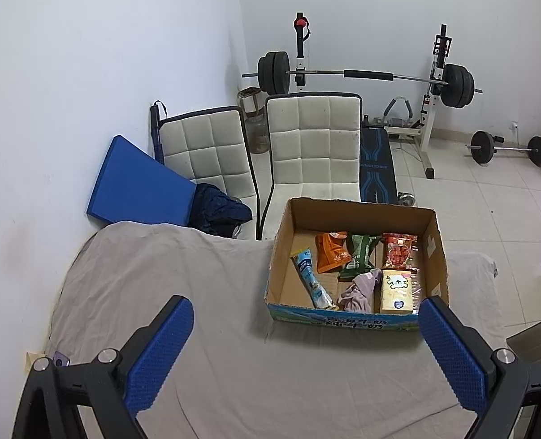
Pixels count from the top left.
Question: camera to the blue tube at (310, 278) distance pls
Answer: 56.0cm.

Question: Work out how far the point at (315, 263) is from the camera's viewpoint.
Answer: 60.8cm.

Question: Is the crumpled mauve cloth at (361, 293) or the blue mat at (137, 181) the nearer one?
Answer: The crumpled mauve cloth.

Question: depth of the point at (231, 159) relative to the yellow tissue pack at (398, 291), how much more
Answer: 63.5cm.

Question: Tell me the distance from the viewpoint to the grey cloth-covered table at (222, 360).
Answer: 49.6cm.

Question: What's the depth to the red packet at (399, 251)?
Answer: 55.6cm.

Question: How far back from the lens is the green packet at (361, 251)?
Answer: 55.9cm.

